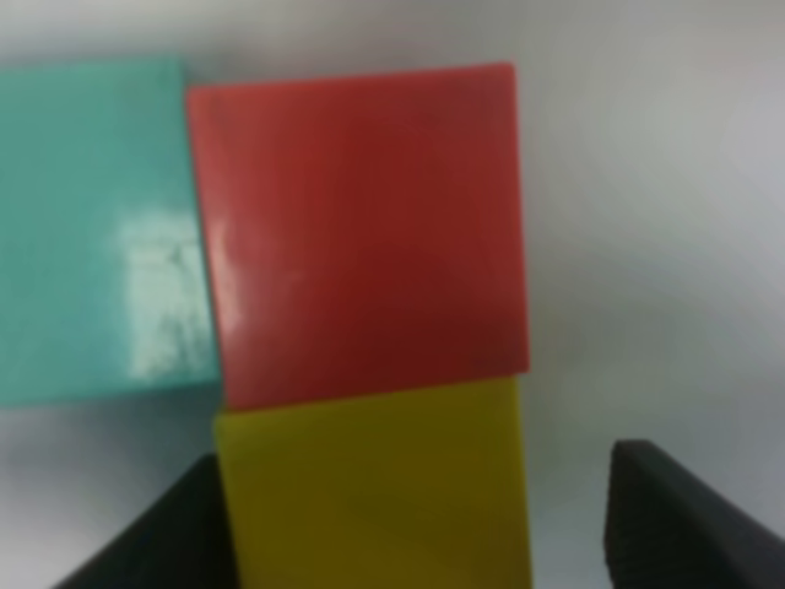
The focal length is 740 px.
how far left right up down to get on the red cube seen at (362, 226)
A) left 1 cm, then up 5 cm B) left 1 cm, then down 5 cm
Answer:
A
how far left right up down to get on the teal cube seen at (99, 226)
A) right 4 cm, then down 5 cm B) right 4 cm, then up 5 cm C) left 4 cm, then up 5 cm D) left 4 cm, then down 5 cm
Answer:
C
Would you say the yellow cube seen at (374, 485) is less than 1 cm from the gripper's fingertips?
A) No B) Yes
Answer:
A
